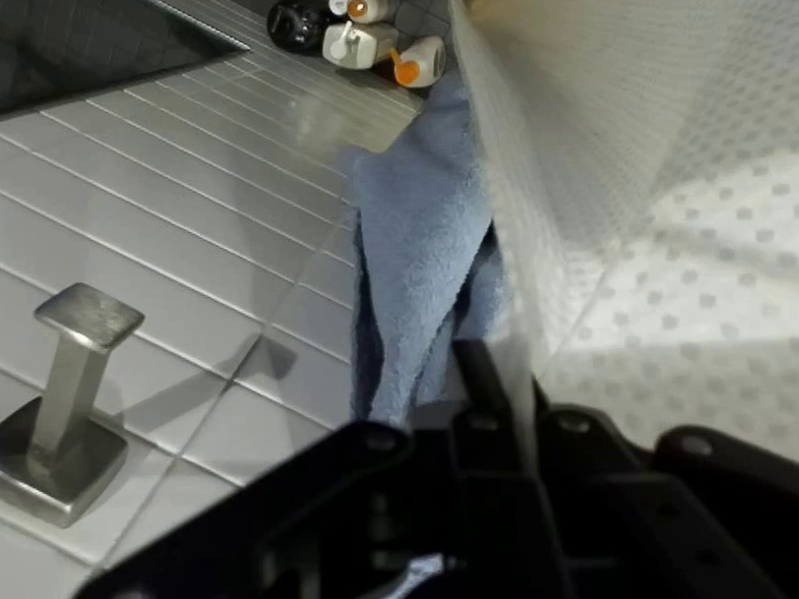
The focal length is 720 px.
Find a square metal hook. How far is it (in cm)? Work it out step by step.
Location: (68, 411)
Edge pixels: (23, 508), (119, 301)
Span in pixels = √((119 − 23)² + (508 − 301)²) = 228 px
Physical span ≈ 9.7 cm
Depth = focal length × physical span / span in pixels = 720 × 9.7 / 228 = 30.6 cm
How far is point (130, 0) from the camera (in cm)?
114.8
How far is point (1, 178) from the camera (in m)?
0.509
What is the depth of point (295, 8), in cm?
124.7
